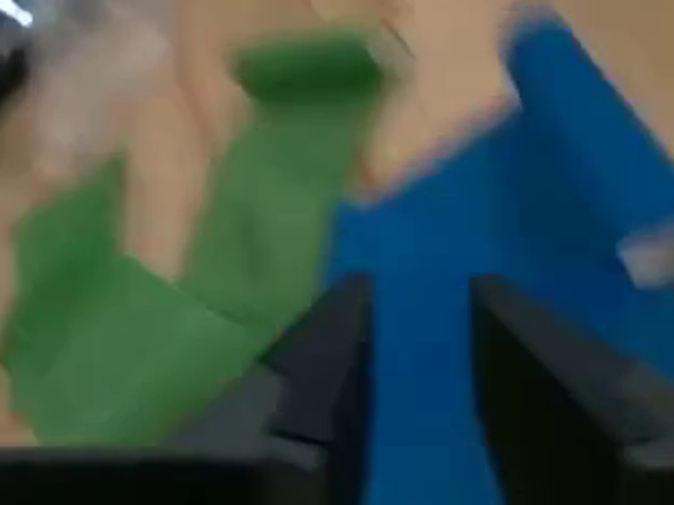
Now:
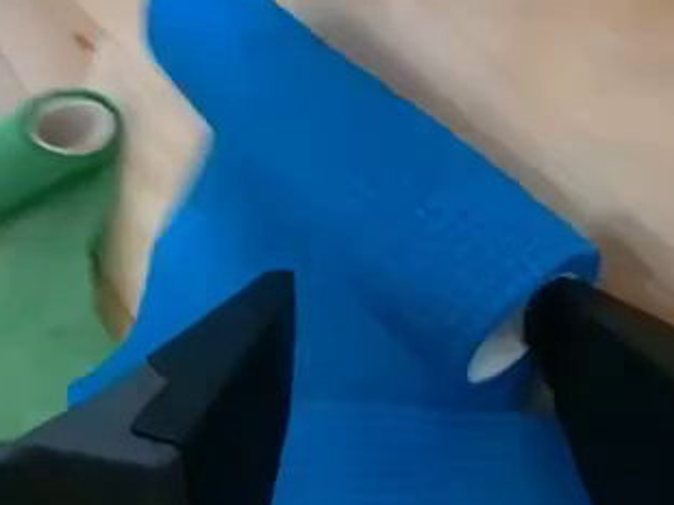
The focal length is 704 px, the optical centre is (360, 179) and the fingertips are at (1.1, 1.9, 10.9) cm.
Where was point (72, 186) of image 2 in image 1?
[344, 86]
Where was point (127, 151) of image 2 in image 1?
[398, 77]
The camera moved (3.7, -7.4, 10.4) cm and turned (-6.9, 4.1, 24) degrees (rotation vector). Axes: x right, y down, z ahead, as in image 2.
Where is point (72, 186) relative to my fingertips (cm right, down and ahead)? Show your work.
In image 1: (344, 86)
Lens distortion: small
Corrected for the turn = (344, 86) rotated by (6.9, -4.1, -24) degrees = (238, 25)
Parallax in x = 238 - 72 = 166 px
Pixels from centre = 238 - 360 = -122 px
Depth = (focal length × move right - pixels from centre × move ahead) / parallax = (704 × 3.7 - (-122) × 10.4) / 166 = (2604.8 - (-1268.8)) / 166 = 3873.6 / 166 = 23.3 cm
Right of the camera = (x - centre x) × depth / focal length = (72 - 360) × 23.3 / 704 = -9.5 cm
Down from the camera = (y - centre y) × depth / focal length = (186 - 179) × 23.3 / 704 = 0.2 cm
Offset = (right, down, depth) - fingertips = (-9.5, 0.2, 23.3) - (1.1, 1.9, 10.9) = (-10.6, -1.7, 12.4) cm
Would closing now pinch that exact spot? no
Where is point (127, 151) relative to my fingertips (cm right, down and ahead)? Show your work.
In image 1: (398, 77)
Lens distortion: small
Corrected for the turn = (398, 77) rotated by (6.9, -4.1, -24) degrees = (286, -6)
Parallax in x = 286 - 127 = 159 px
Pixels from centre = 286 - 360 = -74 px
Depth = (focal length × move right - pixels from centre × move ahead) / parallax = (704 × 3.7 - (-74) × 10.4) / 159 = (2604.8 - (-769.6)) / 159 = 3374.4 / 159 = 21.2 cm
Right of the camera = (x - centre x) × depth / focal length = (127 - 360) × 21.2 / 704 = -7.0 cm
Down from the camera = (y - centre y) × depth / focal length = (151 - 179) × 21.2 / 704 = -0.8 cm
Offset = (right, down, depth) - fingertips = (-7.0, -0.8, 21.2) - (1.1, 1.9, 10.9) = (-8.1, -2.7, 10.3) cm
Would closing now pinch that exact spot? no
